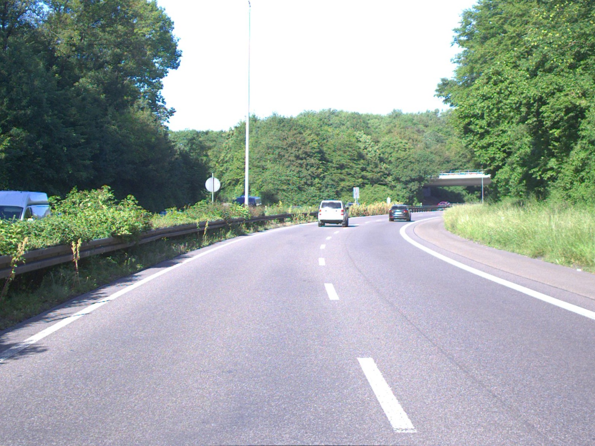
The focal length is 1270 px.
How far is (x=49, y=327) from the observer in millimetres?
15521

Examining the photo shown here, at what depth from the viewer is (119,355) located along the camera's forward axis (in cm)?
1272

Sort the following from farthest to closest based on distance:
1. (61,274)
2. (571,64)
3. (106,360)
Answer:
(571,64), (61,274), (106,360)

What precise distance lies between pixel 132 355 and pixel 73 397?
2784 millimetres

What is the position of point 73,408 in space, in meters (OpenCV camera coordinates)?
(-1.69, 1.39, 9.61)

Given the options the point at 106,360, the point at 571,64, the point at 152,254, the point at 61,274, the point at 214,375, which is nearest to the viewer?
the point at 214,375

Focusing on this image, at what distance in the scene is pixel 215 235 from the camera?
49.4 m

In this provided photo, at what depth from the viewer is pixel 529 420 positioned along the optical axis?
927cm

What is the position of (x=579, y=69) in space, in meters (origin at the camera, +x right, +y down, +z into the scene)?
(12.65, -6.84, 56.96)

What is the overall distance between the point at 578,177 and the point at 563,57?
526cm

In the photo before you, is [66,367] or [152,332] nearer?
[66,367]

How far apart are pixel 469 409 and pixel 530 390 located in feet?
3.95

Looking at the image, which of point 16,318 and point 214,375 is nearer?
point 214,375

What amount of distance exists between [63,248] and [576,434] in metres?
13.1

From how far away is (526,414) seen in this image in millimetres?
9642

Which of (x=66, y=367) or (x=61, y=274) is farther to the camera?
(x=61, y=274)

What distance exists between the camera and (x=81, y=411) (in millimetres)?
9356

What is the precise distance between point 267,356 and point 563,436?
16.0ft

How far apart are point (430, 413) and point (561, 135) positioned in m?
50.9

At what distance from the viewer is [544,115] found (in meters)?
60.8

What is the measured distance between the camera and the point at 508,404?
1006 cm

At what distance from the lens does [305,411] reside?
9.47 metres

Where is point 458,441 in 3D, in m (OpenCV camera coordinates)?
(1.06, 1.43, 8.38)
